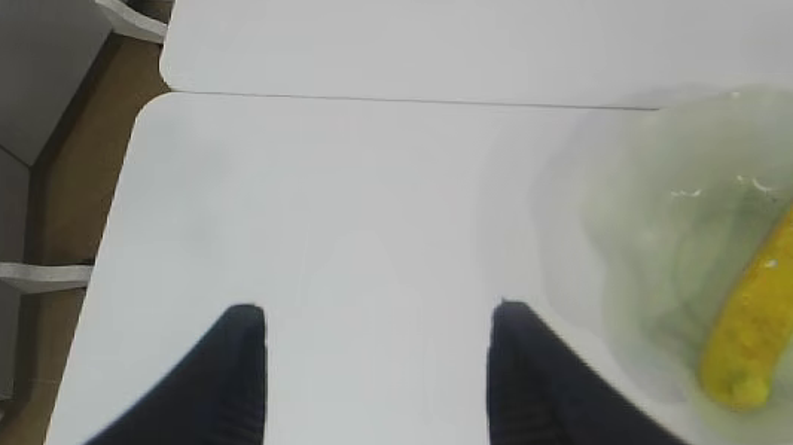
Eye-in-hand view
Input: How far does the plate seen at <630, 204> lie from the point of view of this shot (inches)?
Output: 18.8
Input: Check whether the plate seen at <630, 204> lies right of the TCP.
Output: yes
